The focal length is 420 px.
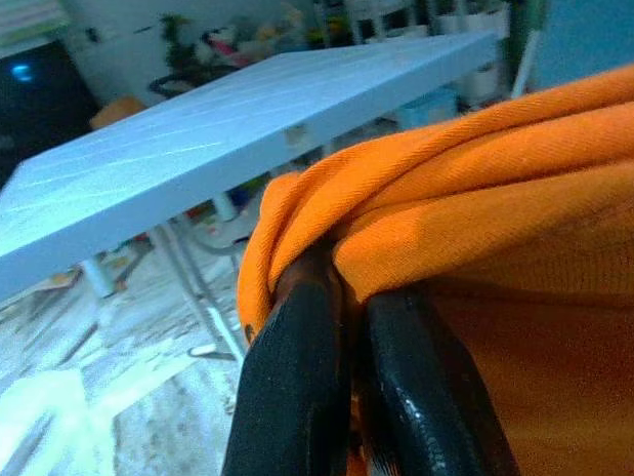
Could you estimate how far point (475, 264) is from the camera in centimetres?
7.9

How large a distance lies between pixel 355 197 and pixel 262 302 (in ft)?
0.10

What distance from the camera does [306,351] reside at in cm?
6.3

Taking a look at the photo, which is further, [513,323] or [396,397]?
[513,323]

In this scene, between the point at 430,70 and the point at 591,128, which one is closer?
the point at 591,128

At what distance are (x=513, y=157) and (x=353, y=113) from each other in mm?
512

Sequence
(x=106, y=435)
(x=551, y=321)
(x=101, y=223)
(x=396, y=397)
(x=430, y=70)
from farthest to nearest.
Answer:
1. (x=106, y=435)
2. (x=430, y=70)
3. (x=101, y=223)
4. (x=551, y=321)
5. (x=396, y=397)

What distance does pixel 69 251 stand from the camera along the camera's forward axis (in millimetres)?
436

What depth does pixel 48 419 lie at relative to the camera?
121.4cm

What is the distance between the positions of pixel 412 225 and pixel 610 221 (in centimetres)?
3.1

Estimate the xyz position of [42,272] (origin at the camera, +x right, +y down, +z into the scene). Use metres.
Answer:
(-0.287, 0.036, 0.428)

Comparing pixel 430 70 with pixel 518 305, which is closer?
pixel 518 305

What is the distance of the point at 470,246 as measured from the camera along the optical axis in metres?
0.07

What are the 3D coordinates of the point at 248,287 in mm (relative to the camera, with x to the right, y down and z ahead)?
(-16, 12, 96)

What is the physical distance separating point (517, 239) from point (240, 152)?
461 mm

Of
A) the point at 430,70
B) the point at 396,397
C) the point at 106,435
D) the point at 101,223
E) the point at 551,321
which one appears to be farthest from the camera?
the point at 106,435

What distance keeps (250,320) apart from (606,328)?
0.07 m

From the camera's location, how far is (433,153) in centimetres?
7.5

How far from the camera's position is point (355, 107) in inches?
21.86

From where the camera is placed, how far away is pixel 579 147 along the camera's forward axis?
6.3 centimetres

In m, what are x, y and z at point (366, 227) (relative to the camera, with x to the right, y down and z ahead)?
(0.010, -0.002, 0.083)

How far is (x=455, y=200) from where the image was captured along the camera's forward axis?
7.2 cm

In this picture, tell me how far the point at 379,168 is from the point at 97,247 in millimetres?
447
